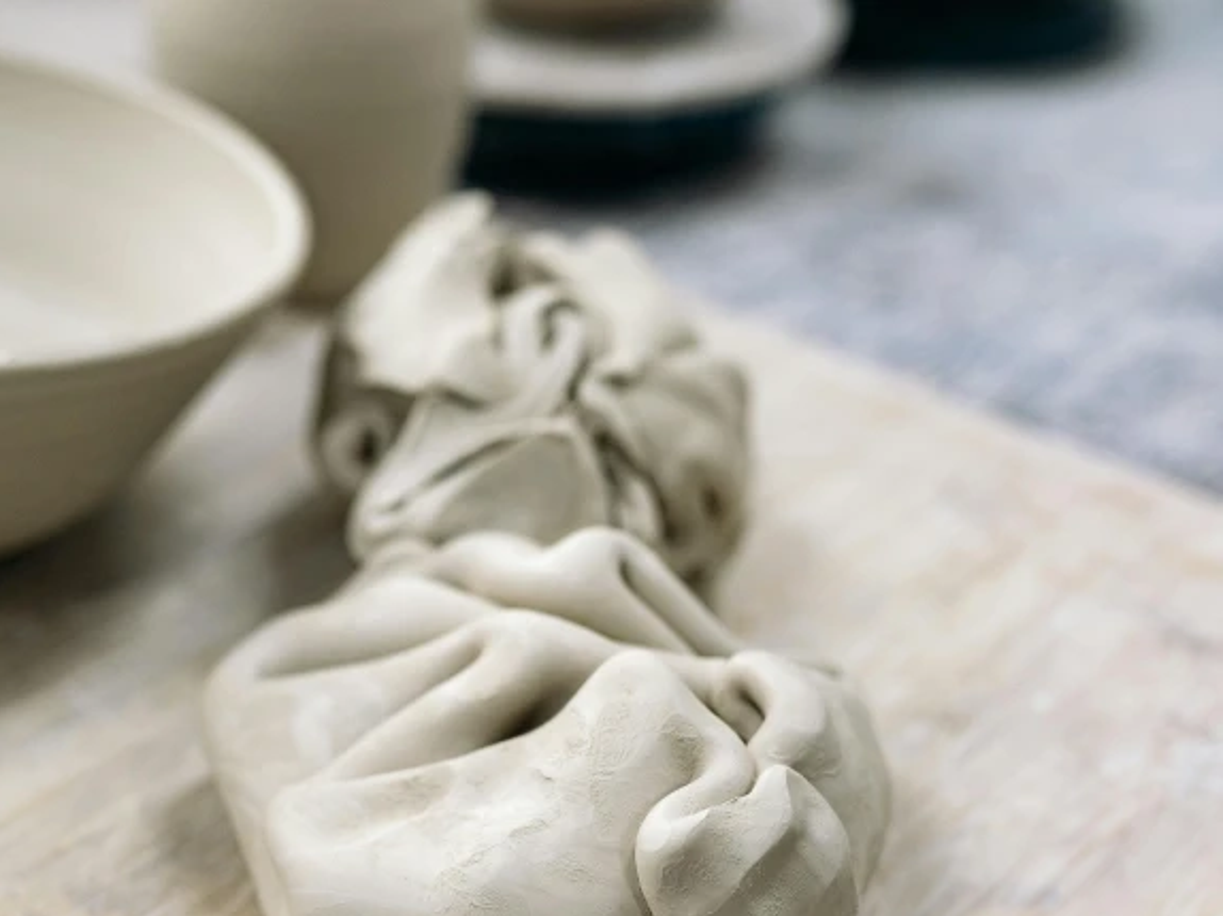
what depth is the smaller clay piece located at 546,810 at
Roughly 0.497 m.

